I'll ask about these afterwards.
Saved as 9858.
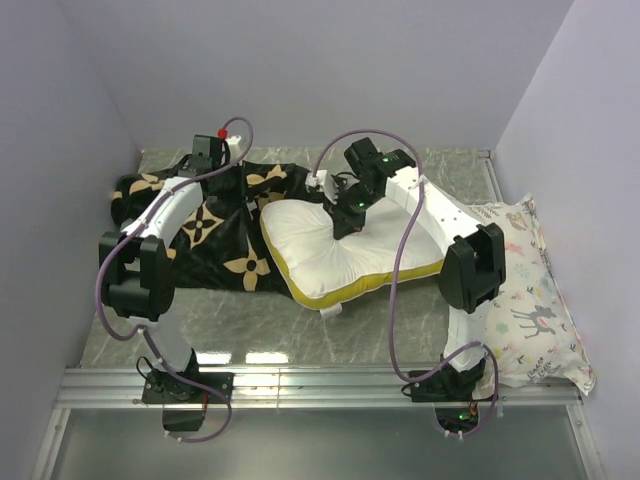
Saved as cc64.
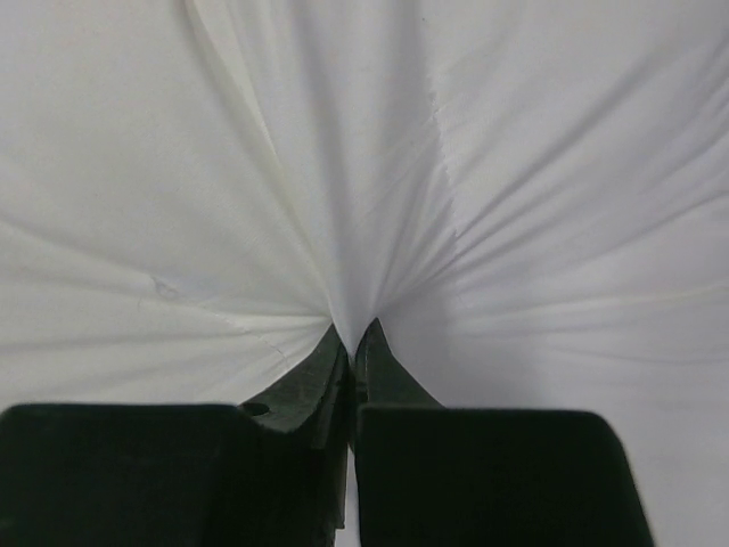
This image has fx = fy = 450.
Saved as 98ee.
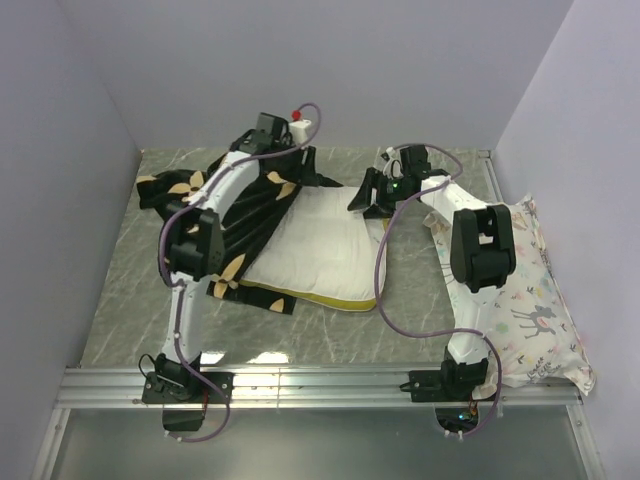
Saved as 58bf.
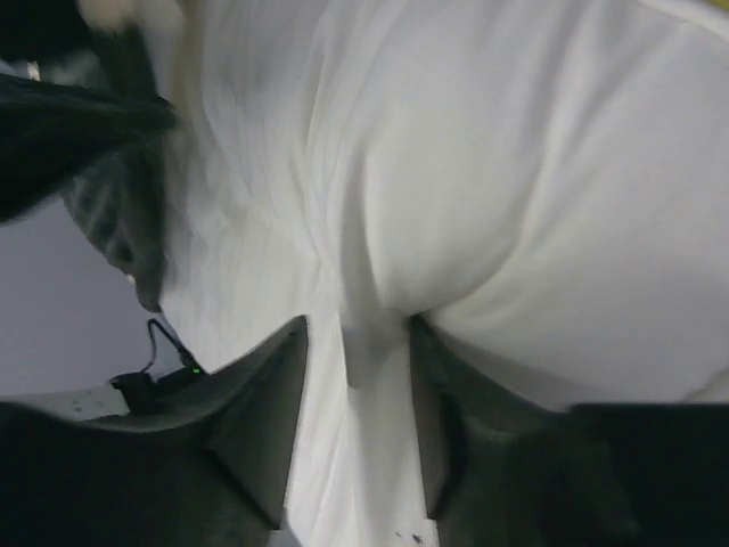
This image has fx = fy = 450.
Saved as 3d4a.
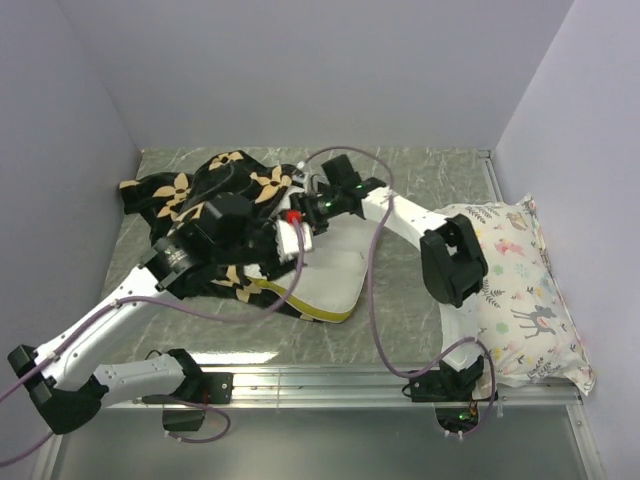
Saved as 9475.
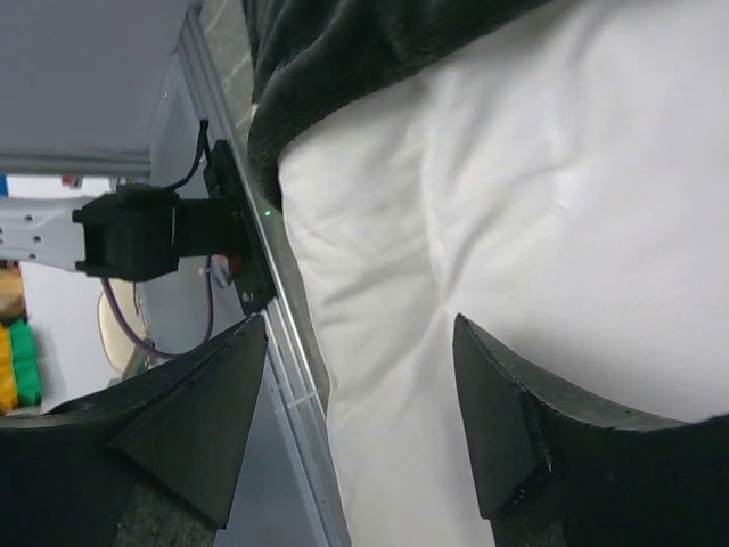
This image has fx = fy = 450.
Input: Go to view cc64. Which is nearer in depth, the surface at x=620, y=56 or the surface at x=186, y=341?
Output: The surface at x=620, y=56 is closer.
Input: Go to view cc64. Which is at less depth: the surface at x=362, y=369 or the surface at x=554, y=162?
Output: Closer: the surface at x=362, y=369
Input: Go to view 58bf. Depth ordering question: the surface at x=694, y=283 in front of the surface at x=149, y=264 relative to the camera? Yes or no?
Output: yes
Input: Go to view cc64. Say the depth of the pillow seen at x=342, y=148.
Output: I'd estimate 13.2 centimetres.
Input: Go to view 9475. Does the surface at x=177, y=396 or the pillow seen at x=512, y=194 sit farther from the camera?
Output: That would be the pillow seen at x=512, y=194.
